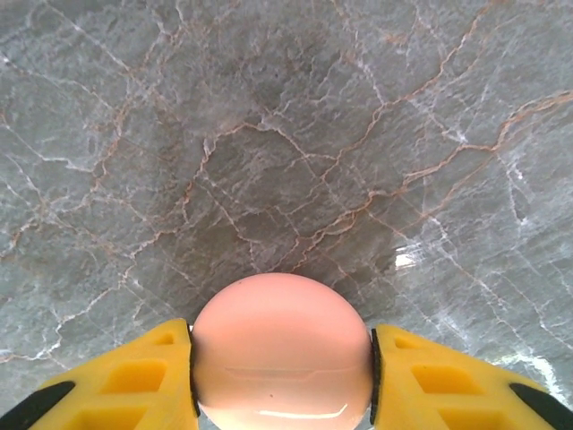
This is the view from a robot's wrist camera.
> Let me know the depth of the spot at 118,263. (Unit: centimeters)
Its depth is about 9.7 centimeters.
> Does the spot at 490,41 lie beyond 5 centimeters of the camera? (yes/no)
Yes
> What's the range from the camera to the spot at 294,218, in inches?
Around 3.7 inches.
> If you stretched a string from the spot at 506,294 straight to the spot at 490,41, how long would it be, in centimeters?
About 7.0 centimeters.
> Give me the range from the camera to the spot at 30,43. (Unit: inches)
That's 3.1 inches.
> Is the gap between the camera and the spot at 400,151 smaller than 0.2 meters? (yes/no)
Yes
